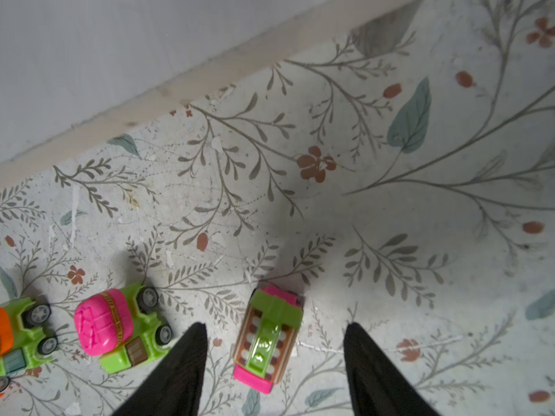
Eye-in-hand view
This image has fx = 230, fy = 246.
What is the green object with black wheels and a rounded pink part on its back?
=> It is a toy truck.
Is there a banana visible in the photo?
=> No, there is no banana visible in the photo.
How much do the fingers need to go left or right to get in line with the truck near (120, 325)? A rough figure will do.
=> left by 8 centimetres
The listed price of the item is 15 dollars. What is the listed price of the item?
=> 15 dollars
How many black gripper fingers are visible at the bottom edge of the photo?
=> There are two black gripper fingers visible.
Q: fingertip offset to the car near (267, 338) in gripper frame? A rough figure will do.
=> left by 0 centimetres, down by 1 centimetre and forward by 1 centimetre
